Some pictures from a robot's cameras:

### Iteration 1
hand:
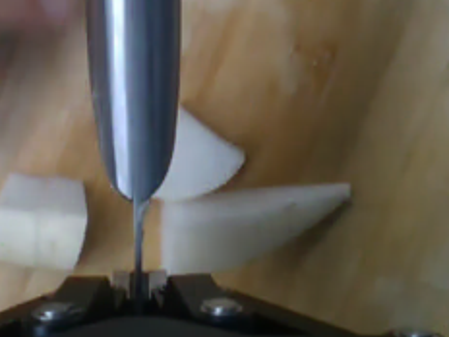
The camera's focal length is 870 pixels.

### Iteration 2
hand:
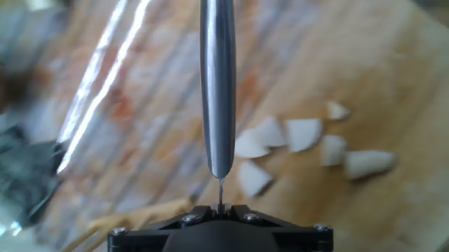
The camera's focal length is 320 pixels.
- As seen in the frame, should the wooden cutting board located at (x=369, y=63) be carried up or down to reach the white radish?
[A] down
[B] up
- A
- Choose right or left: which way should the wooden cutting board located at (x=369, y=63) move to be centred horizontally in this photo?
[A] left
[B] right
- A
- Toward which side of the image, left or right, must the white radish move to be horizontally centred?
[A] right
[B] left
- B
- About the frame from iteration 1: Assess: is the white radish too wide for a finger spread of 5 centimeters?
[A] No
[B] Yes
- A
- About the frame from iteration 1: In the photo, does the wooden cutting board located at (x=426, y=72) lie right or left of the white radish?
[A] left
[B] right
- B
